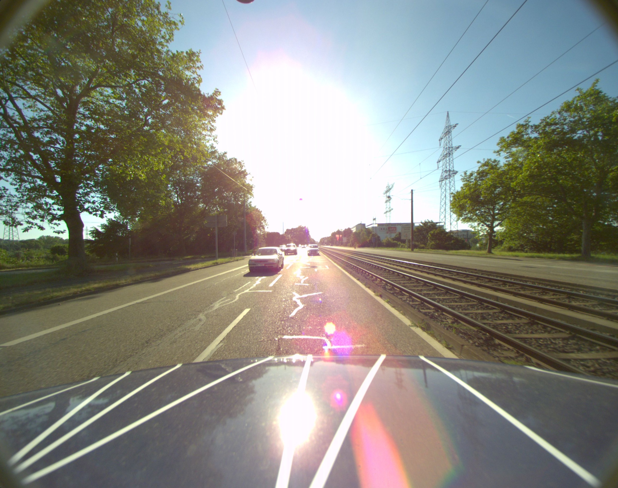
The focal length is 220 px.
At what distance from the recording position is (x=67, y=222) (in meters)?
11.3

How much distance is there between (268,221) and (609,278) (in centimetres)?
5297

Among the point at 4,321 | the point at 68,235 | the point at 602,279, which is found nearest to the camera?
the point at 4,321

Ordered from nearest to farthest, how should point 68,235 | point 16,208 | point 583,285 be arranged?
point 583,285 → point 68,235 → point 16,208

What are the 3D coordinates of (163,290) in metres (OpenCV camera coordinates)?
(-5.68, 1.73, 8.43)

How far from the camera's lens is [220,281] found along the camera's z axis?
10210 mm

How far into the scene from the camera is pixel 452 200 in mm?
32613

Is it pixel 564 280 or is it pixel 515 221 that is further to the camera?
pixel 515 221

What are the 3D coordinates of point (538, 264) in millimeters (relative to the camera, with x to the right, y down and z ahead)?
(16924, 1314, 16132)

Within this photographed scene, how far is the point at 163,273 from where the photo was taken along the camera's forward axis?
12.5 meters

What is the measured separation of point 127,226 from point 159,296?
136ft

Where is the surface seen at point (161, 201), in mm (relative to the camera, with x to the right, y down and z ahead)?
(-9016, -2703, 13188)

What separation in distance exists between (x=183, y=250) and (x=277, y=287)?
102 feet

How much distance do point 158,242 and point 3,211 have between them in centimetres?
1955

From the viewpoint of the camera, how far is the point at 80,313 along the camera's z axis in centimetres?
571

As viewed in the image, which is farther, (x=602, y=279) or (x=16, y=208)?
(x=16, y=208)

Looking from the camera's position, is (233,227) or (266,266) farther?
(233,227)

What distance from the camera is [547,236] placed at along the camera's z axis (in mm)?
30237

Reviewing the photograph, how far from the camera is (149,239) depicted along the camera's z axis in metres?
29.6

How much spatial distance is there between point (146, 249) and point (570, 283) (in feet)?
134

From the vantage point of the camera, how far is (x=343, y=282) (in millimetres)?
8848

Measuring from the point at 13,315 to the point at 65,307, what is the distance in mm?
916

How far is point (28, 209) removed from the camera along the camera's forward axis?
12375 mm
